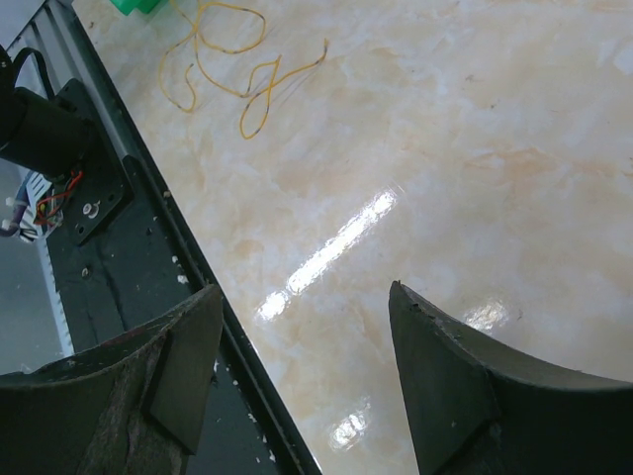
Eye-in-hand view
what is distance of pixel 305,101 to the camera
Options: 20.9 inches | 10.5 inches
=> 10.5 inches
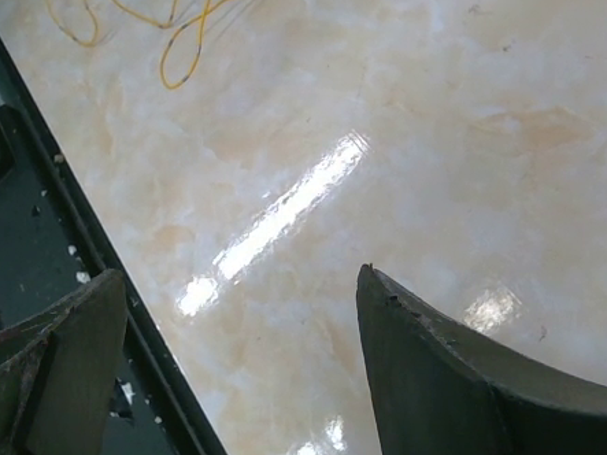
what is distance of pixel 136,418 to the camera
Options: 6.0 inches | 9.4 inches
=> 9.4 inches
